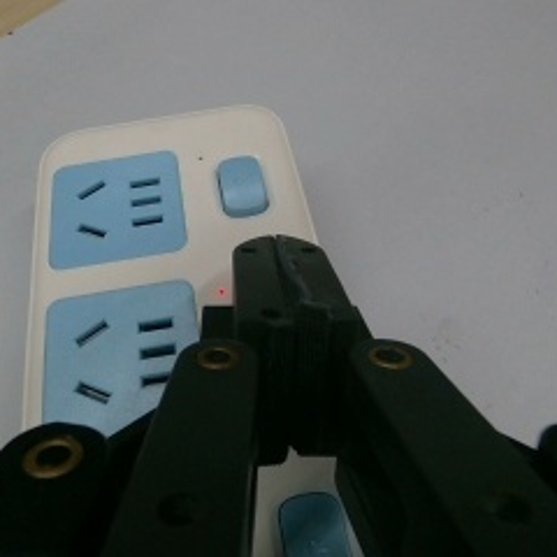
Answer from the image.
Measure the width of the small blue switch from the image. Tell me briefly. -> The estimated width of the small blue switch is 0.5in.
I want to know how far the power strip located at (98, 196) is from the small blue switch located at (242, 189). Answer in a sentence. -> The power strip and the small blue switch sit about 1.5in from each other.
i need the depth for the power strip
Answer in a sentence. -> In this image, the depth of the power strip is roughly 5.2in.
